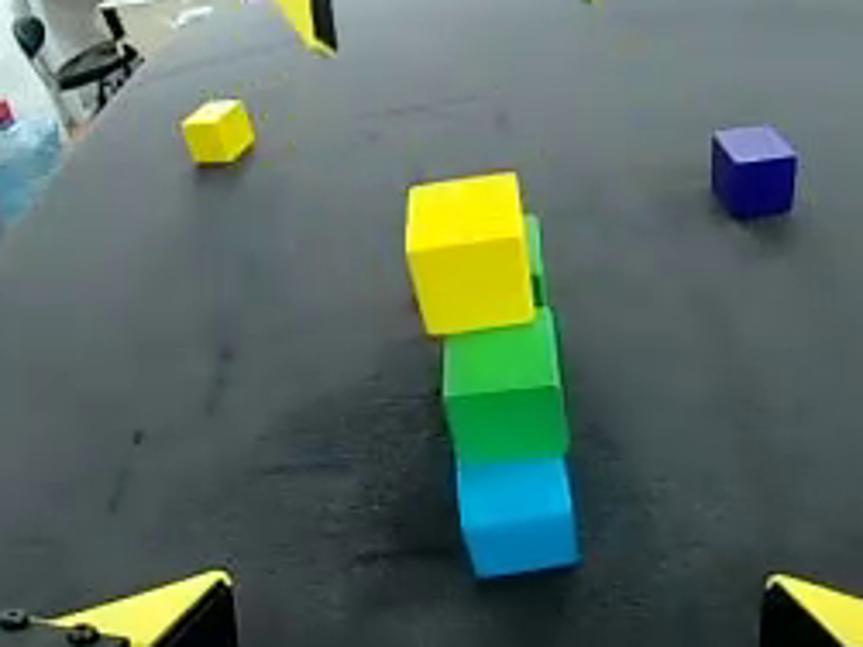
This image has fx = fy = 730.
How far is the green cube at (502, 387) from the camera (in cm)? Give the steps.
True size ~ 3.6 cm
Edge pixels: (495, 330), (511, 460)
Size in the image = sqrt((511 - 495)**2 + (460 - 330)**2) = 131 px
Depth = focal length * true size / size in the image = 730 * 3.6 / 131 = 20.1 cm
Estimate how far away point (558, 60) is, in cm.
47.0
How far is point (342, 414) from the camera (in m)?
0.263
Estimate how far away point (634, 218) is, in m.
0.326
